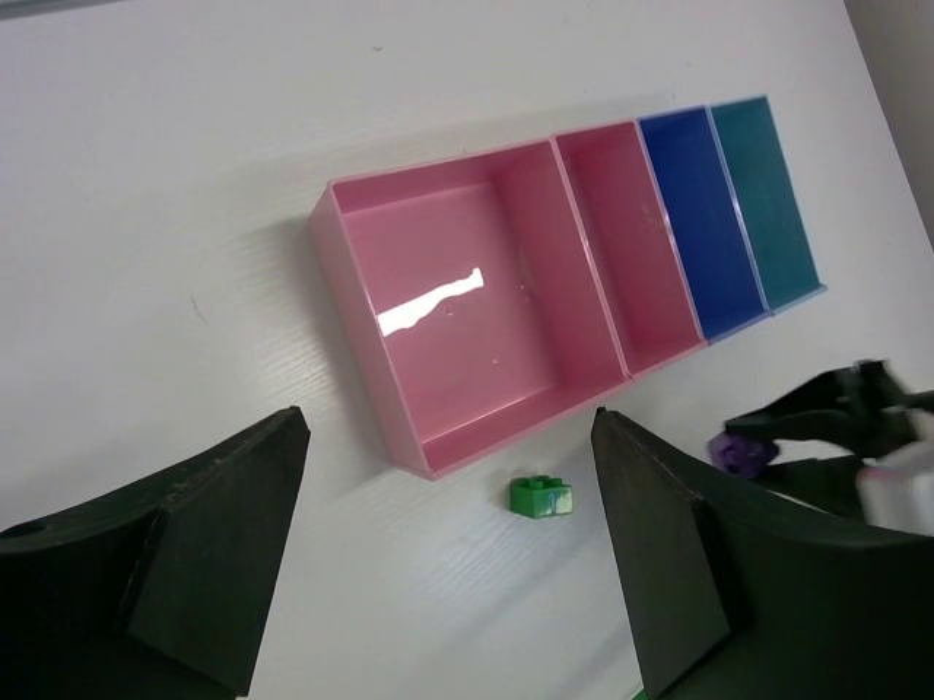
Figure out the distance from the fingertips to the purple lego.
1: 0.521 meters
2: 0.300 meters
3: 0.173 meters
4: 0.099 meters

2

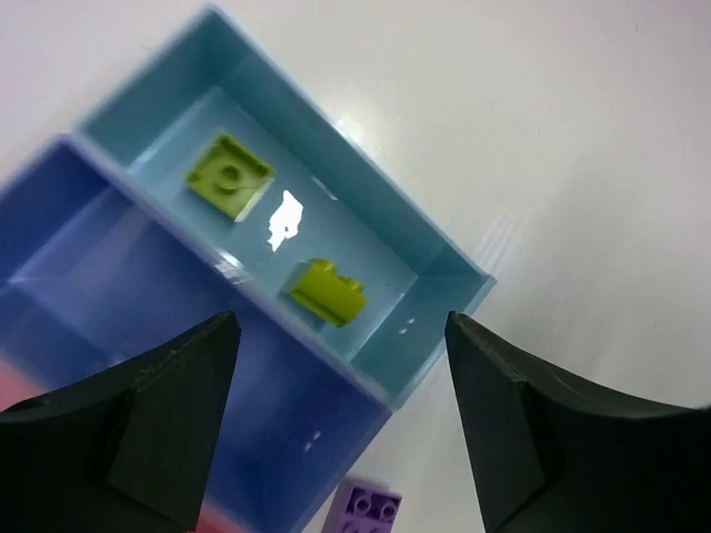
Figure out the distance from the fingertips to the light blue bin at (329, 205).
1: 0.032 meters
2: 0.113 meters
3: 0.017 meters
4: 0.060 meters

2

